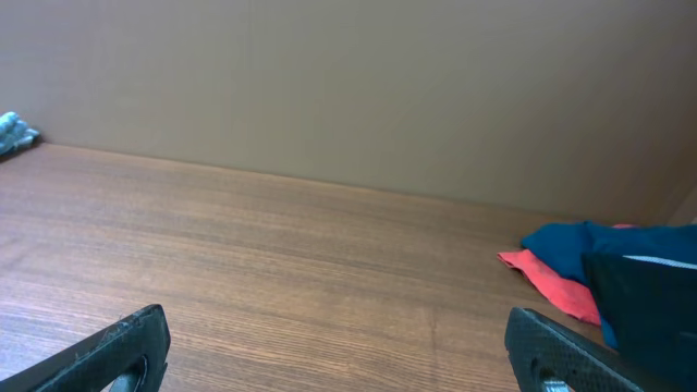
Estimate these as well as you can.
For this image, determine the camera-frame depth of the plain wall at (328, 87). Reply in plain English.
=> Along the camera's viewing axis, the plain wall at (328, 87) is 55.2 centimeters out.
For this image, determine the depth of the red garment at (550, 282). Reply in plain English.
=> Along the camera's viewing axis, the red garment at (550, 282) is 42.1 centimeters out.
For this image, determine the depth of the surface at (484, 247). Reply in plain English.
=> Along the camera's viewing axis, the surface at (484, 247) is 48.8 centimeters out.
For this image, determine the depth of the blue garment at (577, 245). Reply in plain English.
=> Along the camera's viewing axis, the blue garment at (577, 245) is 44.7 centimeters out.
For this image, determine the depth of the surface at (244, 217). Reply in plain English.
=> Along the camera's viewing axis, the surface at (244, 217) is 49.4 centimeters out.
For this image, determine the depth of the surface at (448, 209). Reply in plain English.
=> Along the camera's viewing axis, the surface at (448, 209) is 58.0 centimeters out.
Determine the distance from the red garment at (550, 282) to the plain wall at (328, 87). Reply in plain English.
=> The red garment at (550, 282) and the plain wall at (328, 87) sit about 40.7 centimeters from each other.
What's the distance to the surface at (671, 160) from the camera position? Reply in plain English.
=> In camera coordinates, the surface at (671, 160) has a depth of 54.2 centimeters.
